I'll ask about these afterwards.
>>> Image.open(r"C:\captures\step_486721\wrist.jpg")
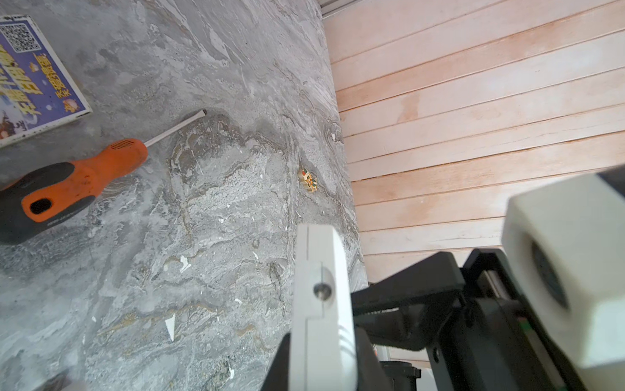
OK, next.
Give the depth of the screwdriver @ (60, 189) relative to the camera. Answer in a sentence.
The screwdriver @ (60, 189) lies at roughly 16.8 centimetres from the camera.
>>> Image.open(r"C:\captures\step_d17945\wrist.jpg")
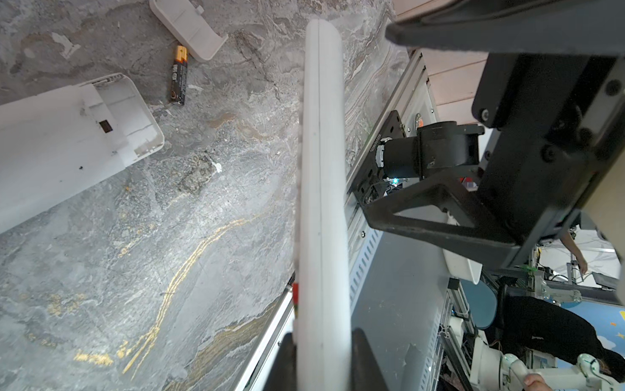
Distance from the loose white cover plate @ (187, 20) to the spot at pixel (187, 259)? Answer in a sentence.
The spot at pixel (187, 259) and the loose white cover plate @ (187, 20) sit about 18.1 centimetres from each other.
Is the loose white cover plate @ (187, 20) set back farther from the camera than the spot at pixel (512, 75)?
Yes
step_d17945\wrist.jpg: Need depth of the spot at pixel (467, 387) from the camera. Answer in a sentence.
The z-distance from the camera to the spot at pixel (467, 387) is 84.8 centimetres.
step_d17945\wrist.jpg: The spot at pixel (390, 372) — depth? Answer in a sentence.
The depth at the spot at pixel (390, 372) is 51.2 centimetres.
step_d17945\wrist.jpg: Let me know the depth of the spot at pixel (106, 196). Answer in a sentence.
From where the picture was taken, the spot at pixel (106, 196) is about 19.8 centimetres away.
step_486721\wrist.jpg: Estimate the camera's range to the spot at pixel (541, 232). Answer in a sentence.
The estimated depth of the spot at pixel (541, 232) from the camera is 6.6 centimetres.
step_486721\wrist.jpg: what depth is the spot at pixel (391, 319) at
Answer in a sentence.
The image puts the spot at pixel (391, 319) at a depth of 16.8 centimetres.
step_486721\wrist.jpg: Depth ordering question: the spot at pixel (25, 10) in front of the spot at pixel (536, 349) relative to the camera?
No
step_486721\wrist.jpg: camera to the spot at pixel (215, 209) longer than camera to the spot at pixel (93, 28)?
Yes
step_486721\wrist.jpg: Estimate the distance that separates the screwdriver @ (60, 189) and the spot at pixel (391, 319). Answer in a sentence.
distance from the screwdriver @ (60, 189) to the spot at pixel (391, 319) is roughly 20.2 centimetres
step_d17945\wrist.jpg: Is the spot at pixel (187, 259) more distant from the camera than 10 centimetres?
Yes
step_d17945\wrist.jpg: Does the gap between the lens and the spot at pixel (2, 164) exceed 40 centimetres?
No
